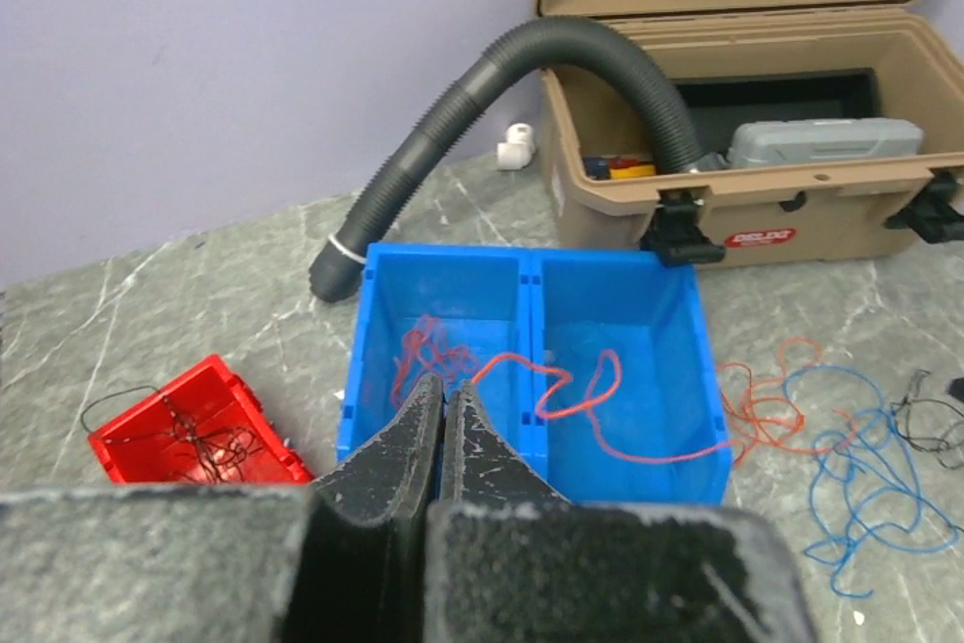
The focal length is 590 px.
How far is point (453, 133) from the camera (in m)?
0.587
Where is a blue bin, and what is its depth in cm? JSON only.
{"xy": [522, 318], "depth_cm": 51.2}
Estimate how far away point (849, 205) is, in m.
0.579
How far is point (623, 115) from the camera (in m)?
0.706
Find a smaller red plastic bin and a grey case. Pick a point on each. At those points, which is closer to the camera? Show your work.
Smaller red plastic bin: pixel (195, 436), depth ≈ 51.6 cm
Grey case: pixel (774, 141), depth ≈ 57.9 cm
Comparison: 51.6 < 57.9
Closer to the camera: smaller red plastic bin
